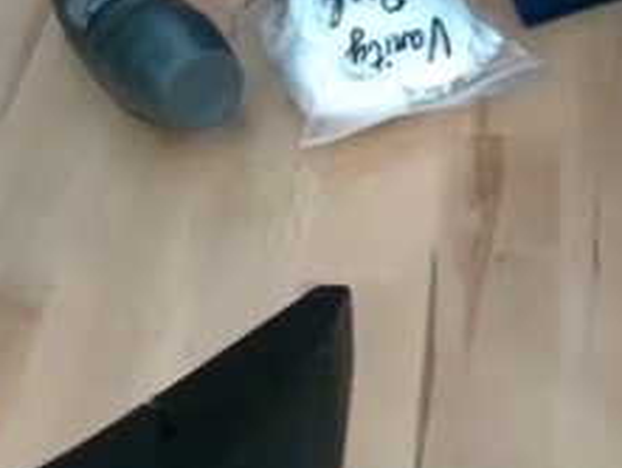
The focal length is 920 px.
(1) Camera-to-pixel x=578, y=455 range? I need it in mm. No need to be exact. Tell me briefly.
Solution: Depth: 273 millimetres.
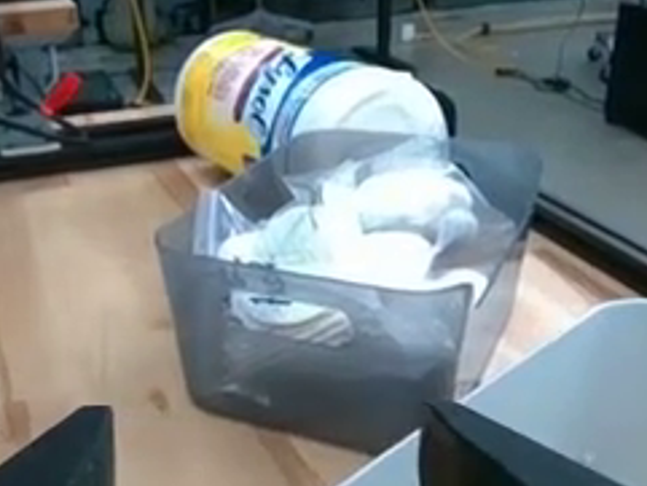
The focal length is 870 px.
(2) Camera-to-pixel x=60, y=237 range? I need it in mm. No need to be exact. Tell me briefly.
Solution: Depth: 594 millimetres.
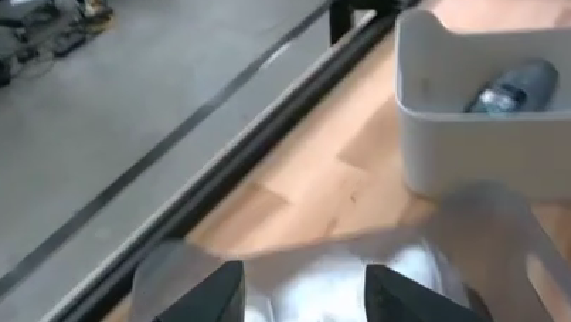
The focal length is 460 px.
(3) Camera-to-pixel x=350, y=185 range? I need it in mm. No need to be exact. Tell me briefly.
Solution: Depth: 360 millimetres.
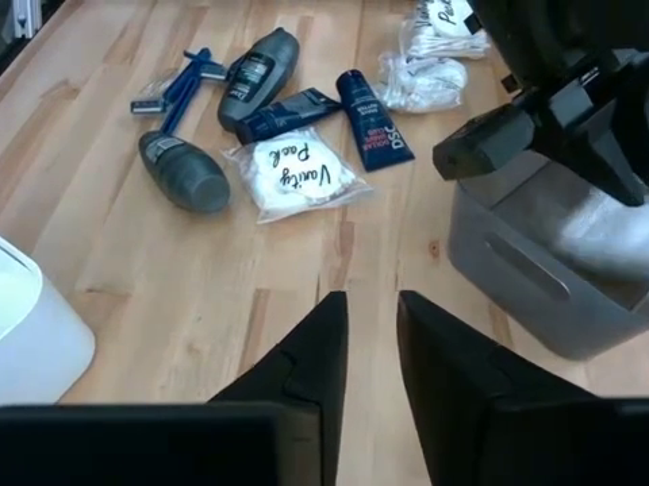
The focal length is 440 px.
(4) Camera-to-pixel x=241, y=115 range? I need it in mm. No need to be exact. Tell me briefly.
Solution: Depth: 395 millimetres.
